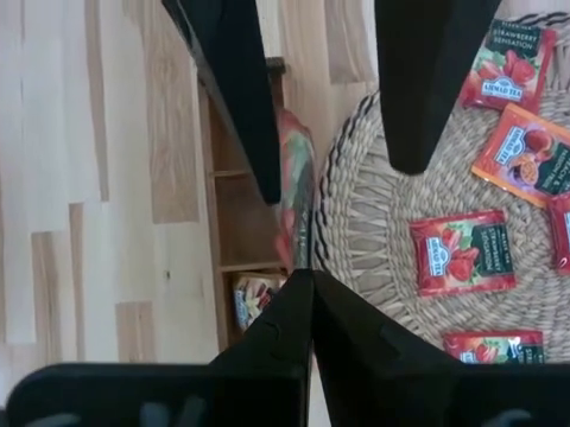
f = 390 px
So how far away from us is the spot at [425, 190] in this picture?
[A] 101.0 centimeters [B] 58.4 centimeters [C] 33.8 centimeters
C
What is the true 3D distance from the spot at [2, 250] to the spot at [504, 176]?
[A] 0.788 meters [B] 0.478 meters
B
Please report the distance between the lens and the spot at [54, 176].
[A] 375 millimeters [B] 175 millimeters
A
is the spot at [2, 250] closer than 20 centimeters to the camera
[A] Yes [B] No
B
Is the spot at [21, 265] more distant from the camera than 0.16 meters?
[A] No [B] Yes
B
